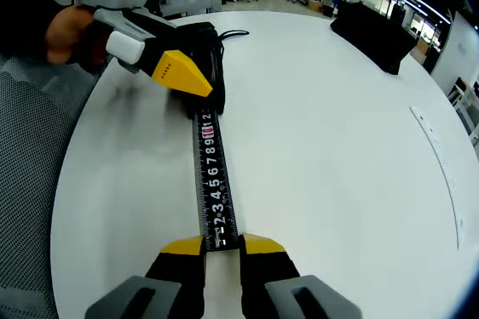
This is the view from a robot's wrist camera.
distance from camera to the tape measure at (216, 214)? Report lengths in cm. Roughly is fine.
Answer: Roughly 12 centimetres.
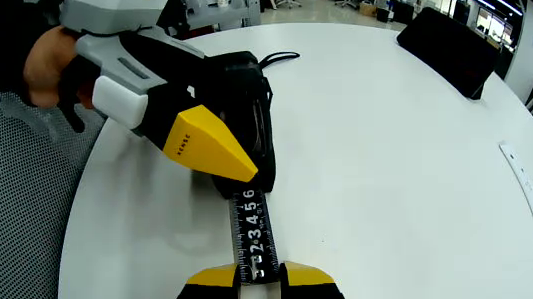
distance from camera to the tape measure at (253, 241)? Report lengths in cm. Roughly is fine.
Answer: Roughly 12 centimetres.
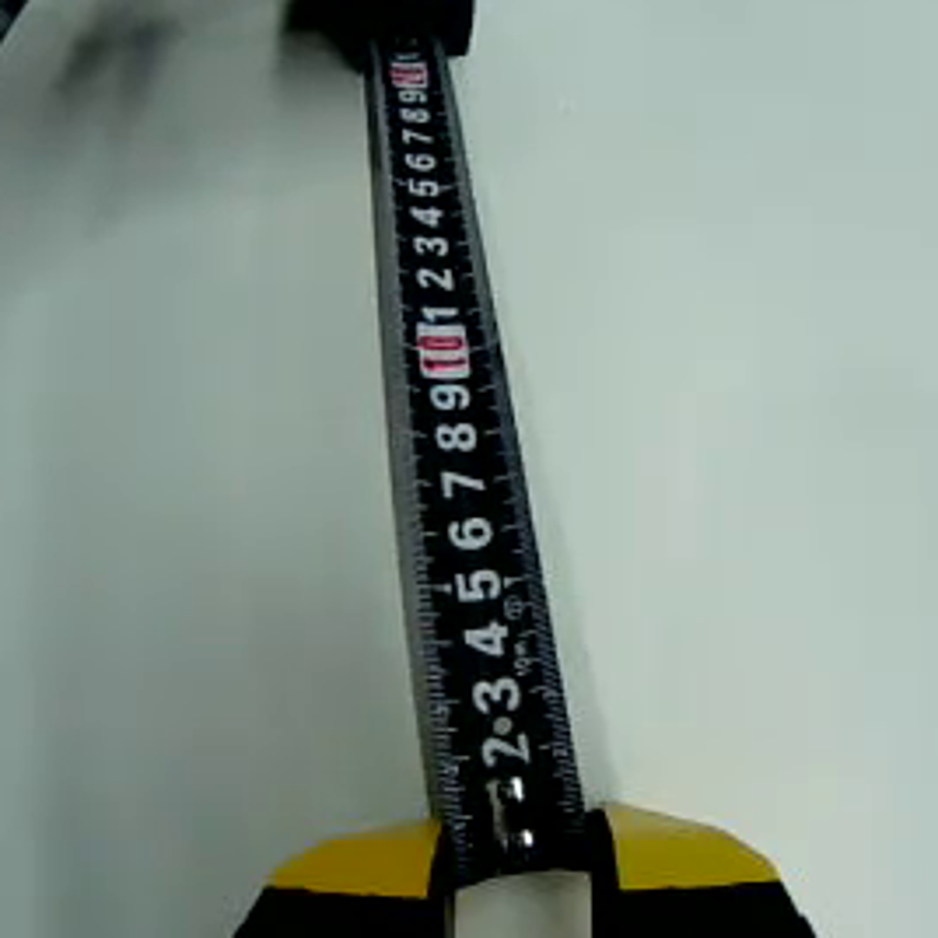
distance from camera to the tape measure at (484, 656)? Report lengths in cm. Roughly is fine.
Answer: Roughly 12 centimetres.
